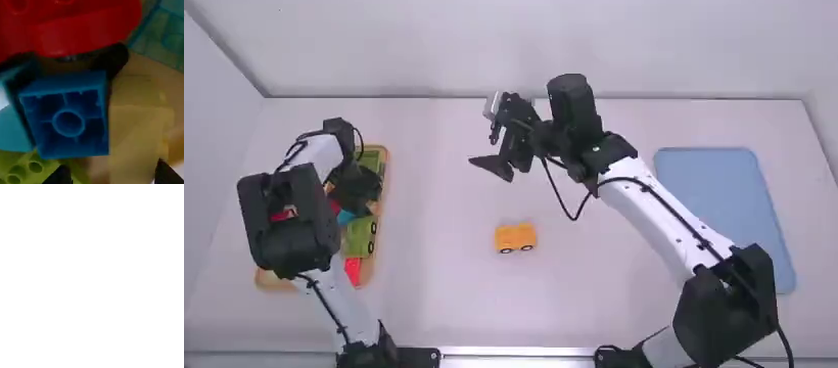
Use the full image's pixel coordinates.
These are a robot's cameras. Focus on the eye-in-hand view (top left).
Is it an upward or downward move in the gripper's image to point at the blue brick seen at (65, 116)? Answer in a sentence. Seen from the hand camera, aiming at the blue brick seen at (65, 116) calls for a shift up.
left or right for the blue brick seen at (65, 116)
Answer in a sentence. To grasp the blue brick seen at (65, 116), the jaws have to slide left.
Find the left/right offset of the pale yellow block seen at (135, 134) relative to the tips of the gripper. (Unit: centimeters) Answer in a sentence. The off-center distance of the pale yellow block seen at (135, 134) from the gripper centerline is 0.8 centimetres to the right.
How much distance separates the camera from the blue brick seen at (65, 116) (centimeters)? Answer in a sentence. The distance from the camera to the blue brick seen at (65, 116) comes out to 8.5 centimetres.
